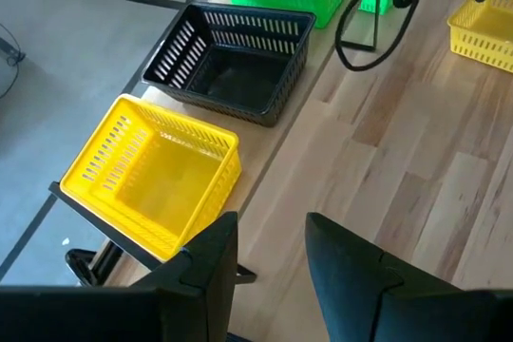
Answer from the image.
Q1. Is my hand nearer to the yellow basket located at (153, 174) or to the black basket located at (226, 62)?
(A) the yellow basket
(B) the black basket
A1. A

